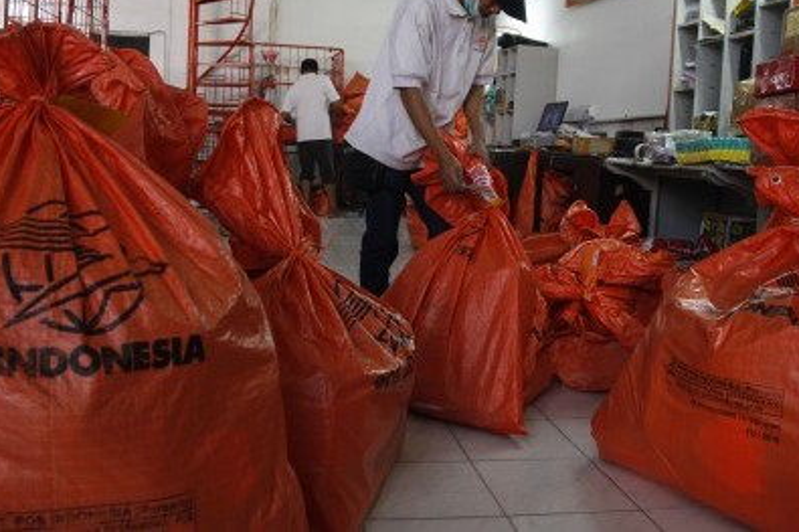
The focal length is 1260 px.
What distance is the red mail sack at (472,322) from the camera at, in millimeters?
4431
